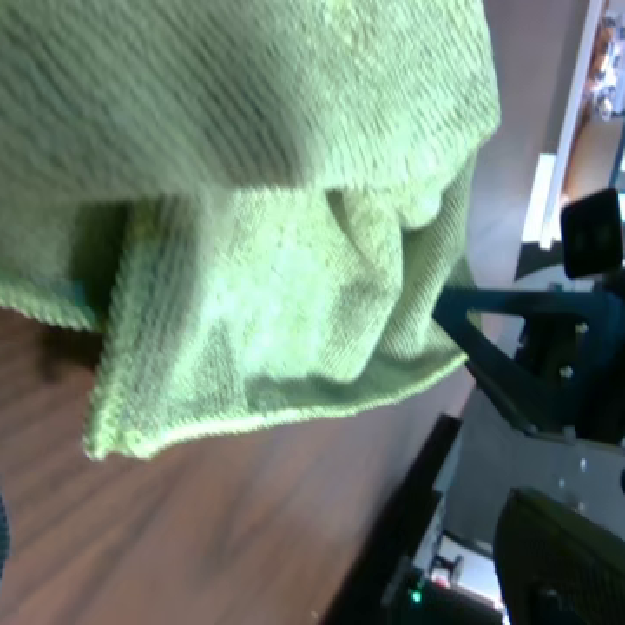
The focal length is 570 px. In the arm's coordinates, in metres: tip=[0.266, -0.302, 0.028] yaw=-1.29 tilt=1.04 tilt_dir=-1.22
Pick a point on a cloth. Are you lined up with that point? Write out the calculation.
Cloth: pixel (165, 171)
Where the gripper would land if it went straight down: (71, 440)
Offset right in the image ≈ -0.007 m, after correcting for the viewing angle (in raw pixels, the point is right of the landing spot)
Offset up in the image ≈ 0.057 m
Image right, in the arm's axes = (cos(yaw), sin(yaw)) = (cos(-1.29), sin(-1.29)) = (0.277, -0.961)
Image up, in the arm's axes = (-sin(yaw), cos(yaw)) = (0.961, 0.277)
Move = offset right * image right + offset up * image up = -0.007 * (0.277, -0.961) + 0.057 * (0.961, 0.277) = (0.053, 0.023) m
Goal = tip + move = (0.266, -0.302) + (0.053, 0.023) = (0.319, -0.279) m
Distance to move = sqrt(0.053^2 + 0.023^2) = 0.058 m
Lined up (within 0.02 m)? 0.058 >= 0.02, so no
